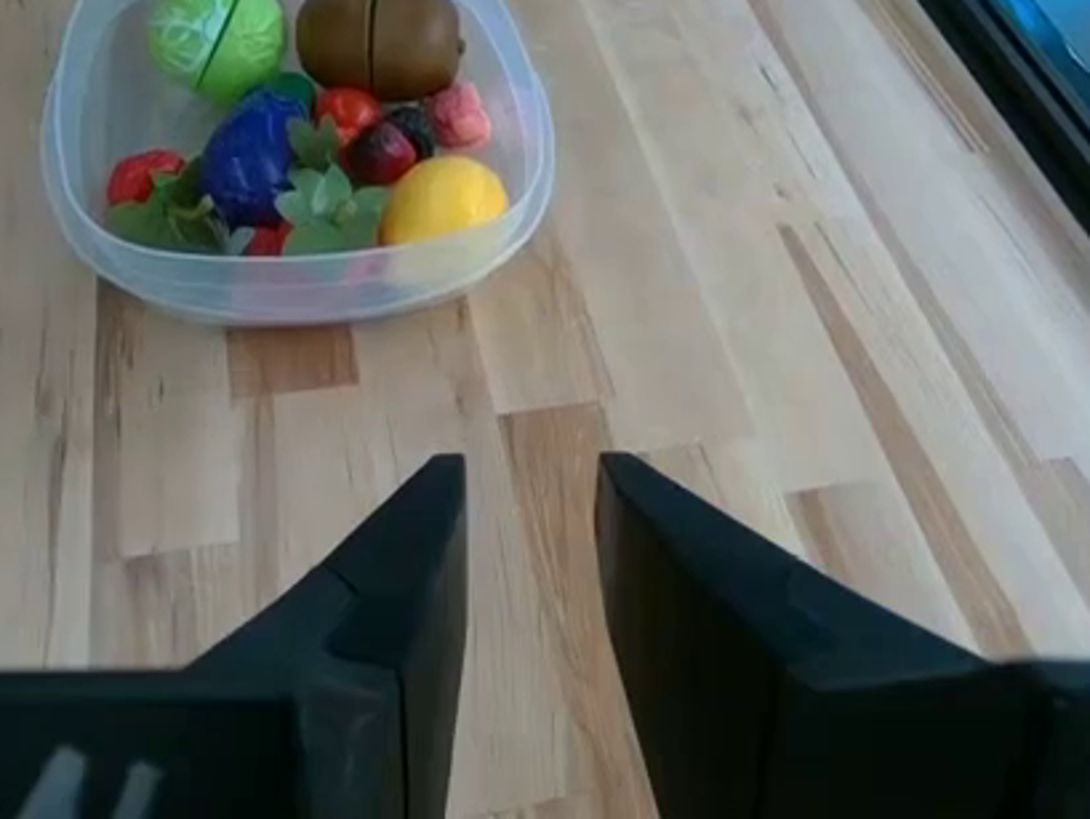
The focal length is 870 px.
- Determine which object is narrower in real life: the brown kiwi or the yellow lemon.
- The yellow lemon.
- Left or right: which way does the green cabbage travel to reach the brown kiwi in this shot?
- Right.
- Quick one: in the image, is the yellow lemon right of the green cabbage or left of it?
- Right.
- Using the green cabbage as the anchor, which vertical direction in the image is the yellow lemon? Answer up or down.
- Down.
